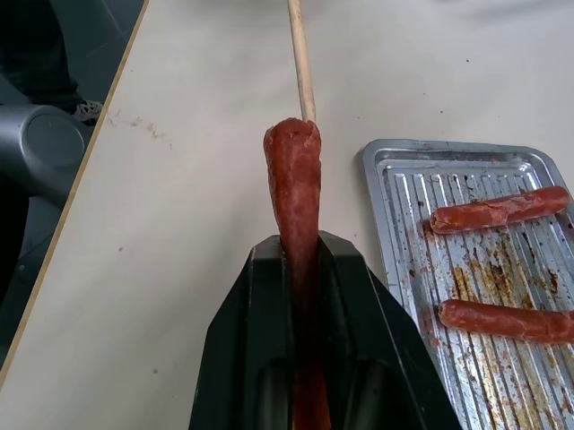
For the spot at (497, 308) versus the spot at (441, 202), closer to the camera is the spot at (497, 308).
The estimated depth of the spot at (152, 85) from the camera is 242 mm.
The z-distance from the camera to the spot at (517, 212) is 217 mm.
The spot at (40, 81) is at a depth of 883 mm.
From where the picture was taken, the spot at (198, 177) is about 215 mm away.
